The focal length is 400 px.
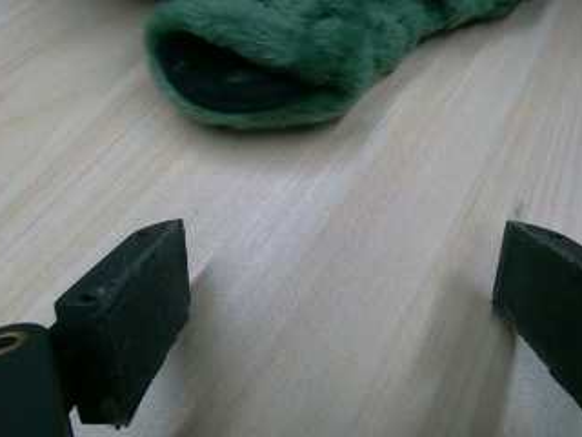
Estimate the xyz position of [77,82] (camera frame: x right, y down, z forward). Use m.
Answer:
(-0.076, -0.048, 0.143)

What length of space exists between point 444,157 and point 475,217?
0.073ft

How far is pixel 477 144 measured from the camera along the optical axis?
0.411 ft

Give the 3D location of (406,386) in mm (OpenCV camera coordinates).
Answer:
(28, 40, 93)

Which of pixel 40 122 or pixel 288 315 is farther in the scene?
pixel 40 122

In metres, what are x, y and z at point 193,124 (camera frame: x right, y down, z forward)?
(-0.032, -0.031, 0.133)

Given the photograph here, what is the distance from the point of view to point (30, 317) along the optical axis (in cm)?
10.4

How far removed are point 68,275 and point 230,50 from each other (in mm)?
78

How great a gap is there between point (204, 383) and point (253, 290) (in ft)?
0.083

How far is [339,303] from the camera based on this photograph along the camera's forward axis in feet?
0.338

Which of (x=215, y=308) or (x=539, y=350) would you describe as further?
(x=215, y=308)

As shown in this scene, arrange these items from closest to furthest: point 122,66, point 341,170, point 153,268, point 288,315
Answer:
point 153,268, point 288,315, point 341,170, point 122,66

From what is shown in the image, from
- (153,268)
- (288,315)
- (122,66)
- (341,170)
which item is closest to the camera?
(153,268)

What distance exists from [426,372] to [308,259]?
0.135 ft

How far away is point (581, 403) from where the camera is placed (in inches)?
2.60

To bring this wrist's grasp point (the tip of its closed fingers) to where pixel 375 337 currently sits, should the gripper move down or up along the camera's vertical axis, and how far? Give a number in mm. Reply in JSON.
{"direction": "down", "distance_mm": 23}

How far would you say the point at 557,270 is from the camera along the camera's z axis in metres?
0.071

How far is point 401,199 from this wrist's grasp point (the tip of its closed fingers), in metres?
0.023

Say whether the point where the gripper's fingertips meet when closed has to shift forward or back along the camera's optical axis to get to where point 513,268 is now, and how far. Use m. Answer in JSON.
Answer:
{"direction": "back", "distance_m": 0.029}

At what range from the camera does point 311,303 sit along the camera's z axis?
0.103 meters

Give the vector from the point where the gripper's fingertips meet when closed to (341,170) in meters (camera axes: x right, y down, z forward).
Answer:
(0.001, -0.022, 0.009)

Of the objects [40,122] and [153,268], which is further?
[40,122]

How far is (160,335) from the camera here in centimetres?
7.6

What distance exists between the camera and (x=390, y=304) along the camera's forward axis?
102mm

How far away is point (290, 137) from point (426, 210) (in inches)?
1.92

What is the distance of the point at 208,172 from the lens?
12.4 centimetres

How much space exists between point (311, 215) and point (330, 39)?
0.050m
